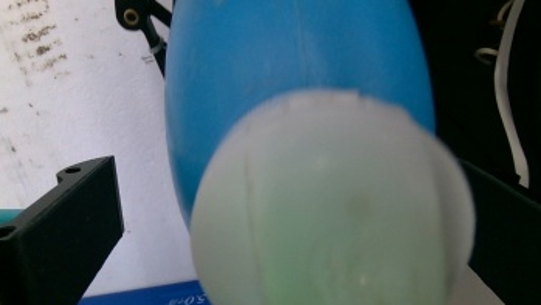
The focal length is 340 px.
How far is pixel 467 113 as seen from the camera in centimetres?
35.6

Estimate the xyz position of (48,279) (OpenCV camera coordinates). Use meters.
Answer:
(-0.043, 0.025, 0.061)

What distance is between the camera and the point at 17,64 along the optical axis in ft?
0.802

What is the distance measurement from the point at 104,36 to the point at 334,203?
0.794ft

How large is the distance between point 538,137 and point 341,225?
0.353 m

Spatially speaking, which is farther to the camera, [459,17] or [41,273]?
[459,17]

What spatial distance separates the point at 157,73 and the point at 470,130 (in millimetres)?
312

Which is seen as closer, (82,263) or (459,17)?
(82,263)

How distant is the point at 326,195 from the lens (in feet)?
0.219

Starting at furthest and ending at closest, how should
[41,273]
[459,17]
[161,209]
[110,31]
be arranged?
1. [459,17]
2. [161,209]
3. [110,31]
4. [41,273]

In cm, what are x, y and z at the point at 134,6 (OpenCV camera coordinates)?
(-4.9, -5.2, 11.8)

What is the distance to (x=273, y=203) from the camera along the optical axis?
2.63 inches

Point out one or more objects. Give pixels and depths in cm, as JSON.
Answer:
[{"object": "pale round cap", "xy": [332, 223], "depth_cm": 6.6}]

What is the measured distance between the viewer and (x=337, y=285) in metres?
0.066

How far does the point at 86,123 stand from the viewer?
0.840ft

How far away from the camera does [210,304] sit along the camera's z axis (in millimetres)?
252

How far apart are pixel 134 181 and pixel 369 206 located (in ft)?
0.787

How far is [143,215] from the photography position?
10.81 inches
